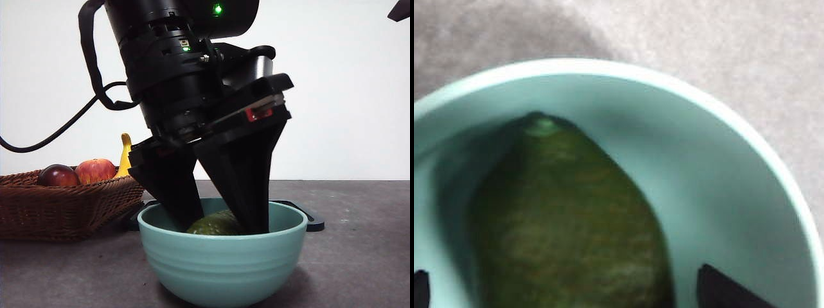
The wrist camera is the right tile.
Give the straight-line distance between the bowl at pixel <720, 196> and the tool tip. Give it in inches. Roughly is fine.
2 inches
